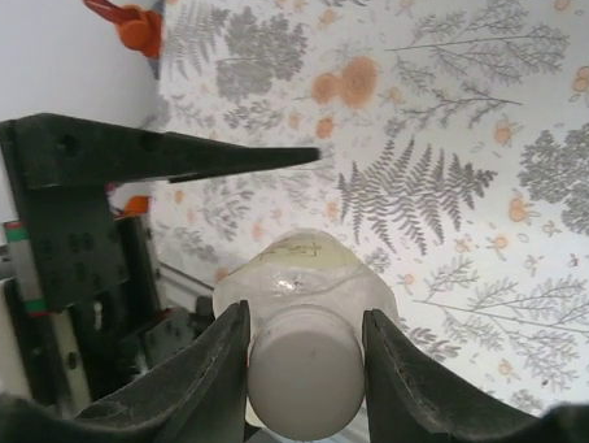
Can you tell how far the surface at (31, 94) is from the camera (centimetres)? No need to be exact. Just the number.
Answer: 69
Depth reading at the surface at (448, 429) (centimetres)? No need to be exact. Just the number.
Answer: 6
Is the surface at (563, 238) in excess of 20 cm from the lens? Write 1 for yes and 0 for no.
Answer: 1
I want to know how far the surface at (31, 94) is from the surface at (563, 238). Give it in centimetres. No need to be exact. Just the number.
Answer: 66
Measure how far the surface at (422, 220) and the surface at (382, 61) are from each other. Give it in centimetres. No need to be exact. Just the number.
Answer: 15
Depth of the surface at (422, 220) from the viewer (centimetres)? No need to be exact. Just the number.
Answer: 43
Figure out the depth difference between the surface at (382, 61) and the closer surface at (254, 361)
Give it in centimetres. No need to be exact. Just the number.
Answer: 33
